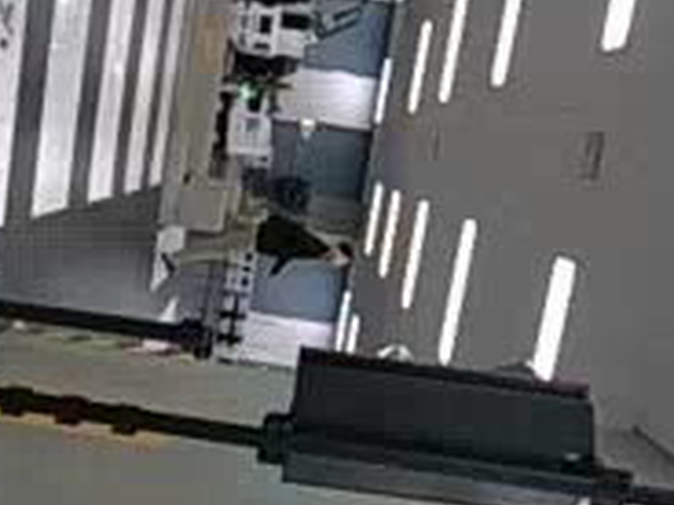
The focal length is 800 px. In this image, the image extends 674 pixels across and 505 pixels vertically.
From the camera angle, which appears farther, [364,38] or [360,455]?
[364,38]

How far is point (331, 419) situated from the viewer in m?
1.848

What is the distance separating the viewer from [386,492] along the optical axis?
1959mm

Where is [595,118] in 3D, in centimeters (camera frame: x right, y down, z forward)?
(146.0, -76.4, 473.8)

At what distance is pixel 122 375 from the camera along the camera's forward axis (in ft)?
9.512

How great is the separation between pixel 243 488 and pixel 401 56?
9.447 metres

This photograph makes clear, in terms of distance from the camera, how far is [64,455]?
2.539 meters

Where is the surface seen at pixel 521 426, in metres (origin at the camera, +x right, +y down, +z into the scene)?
(0.428, 0.411, 1.907)

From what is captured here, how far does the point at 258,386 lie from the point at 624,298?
186.3 centimetres

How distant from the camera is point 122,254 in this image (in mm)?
5554

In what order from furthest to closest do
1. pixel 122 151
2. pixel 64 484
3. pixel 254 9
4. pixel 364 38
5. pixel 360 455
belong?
pixel 364 38, pixel 254 9, pixel 122 151, pixel 64 484, pixel 360 455

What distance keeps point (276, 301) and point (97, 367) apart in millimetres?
8461

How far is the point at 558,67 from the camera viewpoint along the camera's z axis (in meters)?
5.581

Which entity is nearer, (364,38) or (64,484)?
(64,484)

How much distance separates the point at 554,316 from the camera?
471.7cm

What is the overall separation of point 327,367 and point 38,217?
205.3 centimetres

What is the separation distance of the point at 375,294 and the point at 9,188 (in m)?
8.477

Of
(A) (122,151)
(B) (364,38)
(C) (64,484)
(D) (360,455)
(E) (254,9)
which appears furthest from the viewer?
(B) (364,38)

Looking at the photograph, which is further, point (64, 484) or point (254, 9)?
point (254, 9)

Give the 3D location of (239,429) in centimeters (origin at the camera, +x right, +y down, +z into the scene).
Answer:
(-22.5, 40.7, 178.7)

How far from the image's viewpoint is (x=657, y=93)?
13.016 feet

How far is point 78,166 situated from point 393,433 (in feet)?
8.888

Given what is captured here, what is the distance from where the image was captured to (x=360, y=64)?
38.488ft
